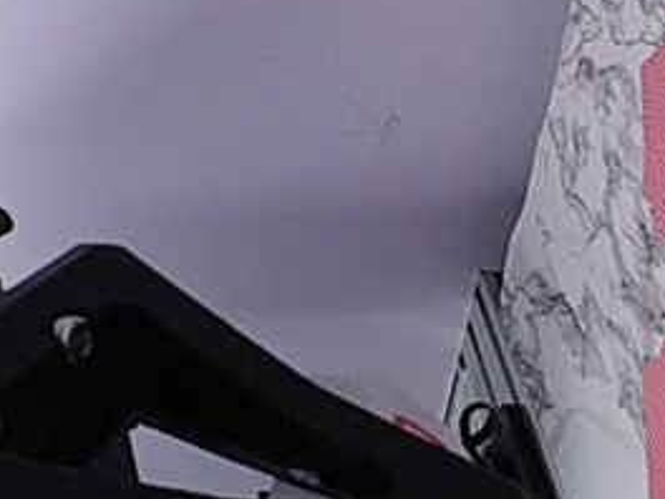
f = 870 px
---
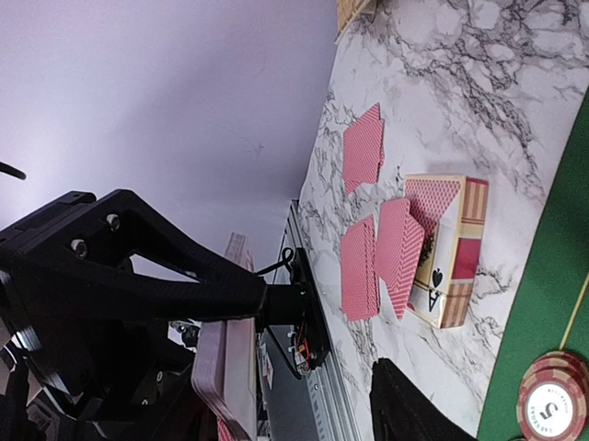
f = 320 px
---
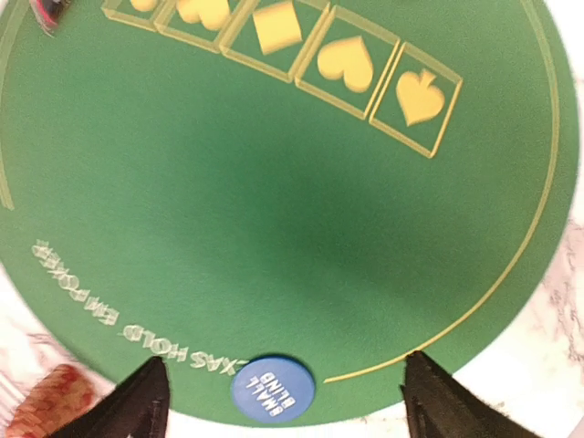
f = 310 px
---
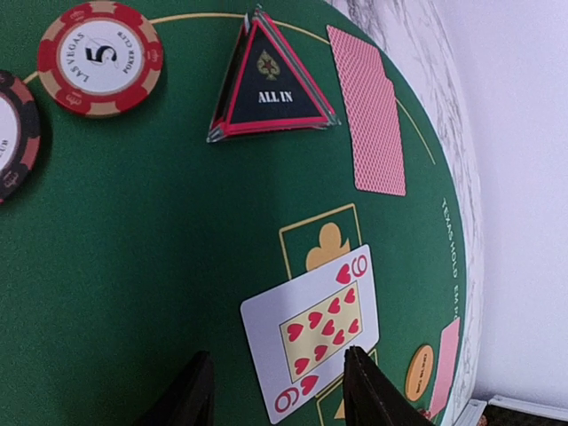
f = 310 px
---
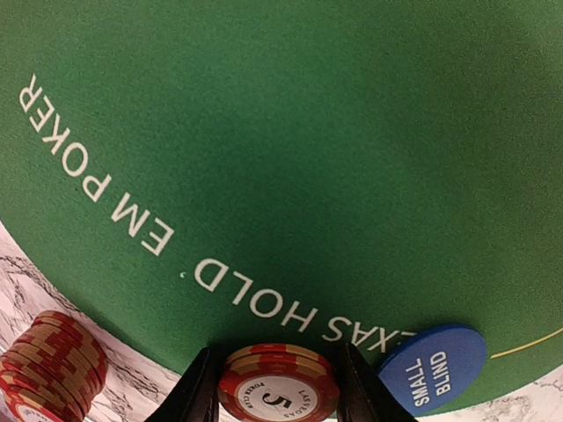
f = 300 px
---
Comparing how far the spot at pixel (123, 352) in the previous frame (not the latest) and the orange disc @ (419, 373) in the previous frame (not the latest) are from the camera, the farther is the orange disc @ (419, 373) in the previous frame (not the latest).
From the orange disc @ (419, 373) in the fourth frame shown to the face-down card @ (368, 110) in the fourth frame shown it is 20.5 centimeters.
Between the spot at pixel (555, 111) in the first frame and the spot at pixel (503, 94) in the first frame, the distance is 6.9 centimeters.
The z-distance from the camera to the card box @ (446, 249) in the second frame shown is 16.7 centimeters.
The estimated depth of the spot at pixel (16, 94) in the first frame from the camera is 51.3 centimeters.
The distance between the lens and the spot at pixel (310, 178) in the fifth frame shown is 7.5 centimeters.
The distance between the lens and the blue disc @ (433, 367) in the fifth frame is 8.9 centimeters.
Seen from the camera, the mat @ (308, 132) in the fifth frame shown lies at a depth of 7.2 centimeters.
